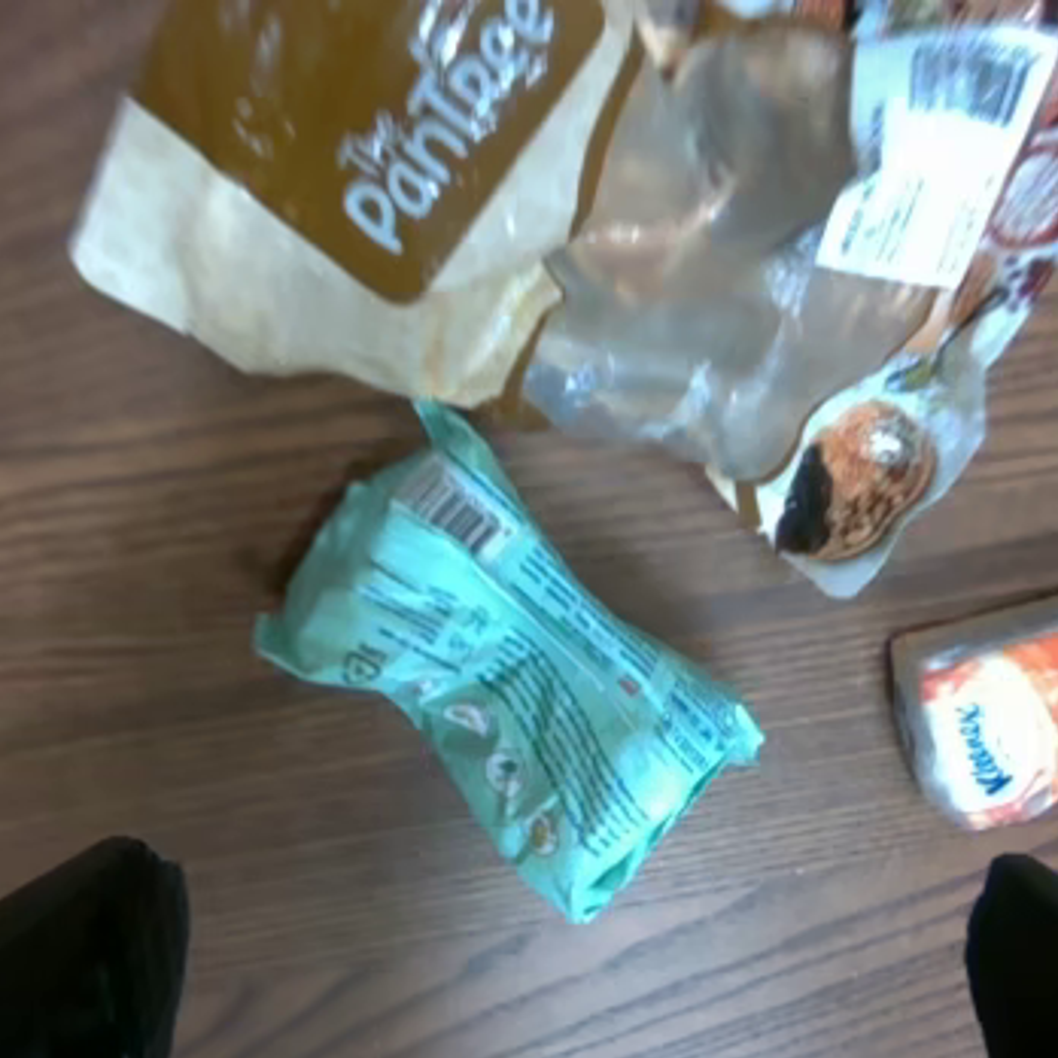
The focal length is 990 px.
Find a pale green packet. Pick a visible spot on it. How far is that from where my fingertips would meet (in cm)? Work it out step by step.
Where the fingertips would meet: at (559, 899), depth ≈ 9.5 cm
Pale green packet: at (582, 731), depth ≈ 24.4 cm
Ahead = object depth − fingertip depth = 24.4 − 9.5 = 14.9 cm
Right of the fingertips ≈ 0.4 cm
Down from the fingertips ≈ 1.1 cm
Straight-line distance = √(ahead² + right² + down²) = √(14.9² + 0.4² + 1.1²) = 14.9 cm
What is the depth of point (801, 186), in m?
0.188
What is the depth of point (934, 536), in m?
0.271
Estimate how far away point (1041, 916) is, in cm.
8.3
